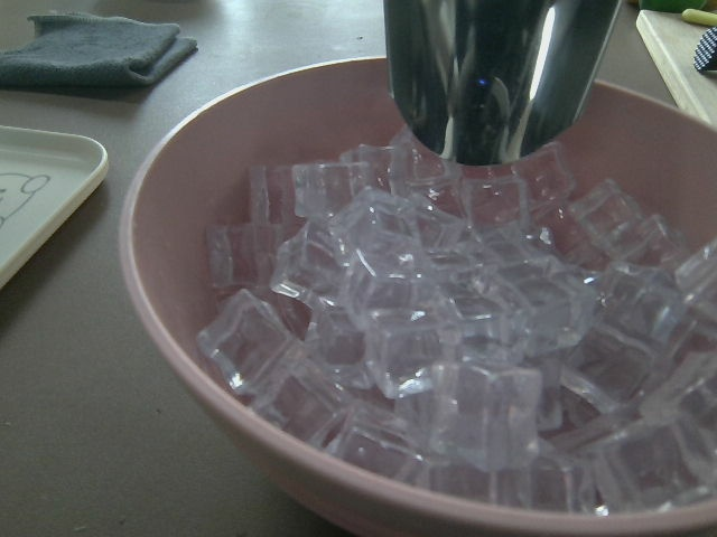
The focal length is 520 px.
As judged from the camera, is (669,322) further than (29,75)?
No

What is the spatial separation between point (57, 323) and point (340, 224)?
140 mm

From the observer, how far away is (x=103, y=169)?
0.31 metres

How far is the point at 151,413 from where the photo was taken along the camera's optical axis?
0.20 meters

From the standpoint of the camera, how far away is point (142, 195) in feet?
0.49

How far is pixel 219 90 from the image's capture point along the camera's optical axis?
40.5 centimetres

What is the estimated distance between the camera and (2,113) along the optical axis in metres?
0.37

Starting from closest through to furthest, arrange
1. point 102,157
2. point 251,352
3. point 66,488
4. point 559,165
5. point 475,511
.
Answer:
1. point 475,511
2. point 251,352
3. point 66,488
4. point 559,165
5. point 102,157

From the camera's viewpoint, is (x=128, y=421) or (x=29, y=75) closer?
(x=128, y=421)

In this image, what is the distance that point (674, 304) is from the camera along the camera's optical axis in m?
0.16

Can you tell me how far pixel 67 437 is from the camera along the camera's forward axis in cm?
19.6

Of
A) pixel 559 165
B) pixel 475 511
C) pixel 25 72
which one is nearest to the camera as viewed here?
pixel 475 511

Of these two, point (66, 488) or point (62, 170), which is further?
point (62, 170)

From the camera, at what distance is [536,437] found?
13.8 cm

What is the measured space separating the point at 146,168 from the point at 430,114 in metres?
0.09

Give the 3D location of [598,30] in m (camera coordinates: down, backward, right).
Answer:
(-0.070, -0.152, 0.070)

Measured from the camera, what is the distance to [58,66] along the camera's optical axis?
0.40m

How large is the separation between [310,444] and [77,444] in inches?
4.11

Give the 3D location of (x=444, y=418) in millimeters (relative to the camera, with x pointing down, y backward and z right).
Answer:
(39, -139, 23)

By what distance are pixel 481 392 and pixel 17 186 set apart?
0.968 ft

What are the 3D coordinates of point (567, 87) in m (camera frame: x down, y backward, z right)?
(-0.059, -0.166, 0.066)

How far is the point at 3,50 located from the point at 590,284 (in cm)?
50.8

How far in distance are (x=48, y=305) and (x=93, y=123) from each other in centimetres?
17.4
